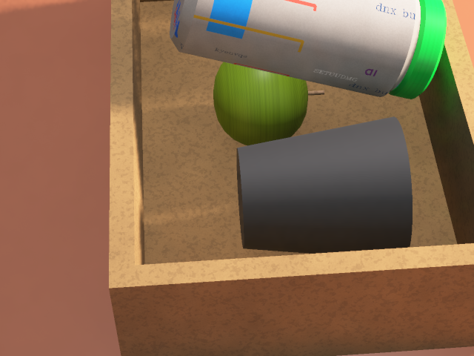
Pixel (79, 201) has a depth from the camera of 0.619m.
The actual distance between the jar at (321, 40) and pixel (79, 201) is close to 0.174m.
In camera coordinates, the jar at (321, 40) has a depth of 0.555m.
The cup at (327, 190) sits 0.534m from the camera.
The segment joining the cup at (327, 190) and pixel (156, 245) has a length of 0.114m.
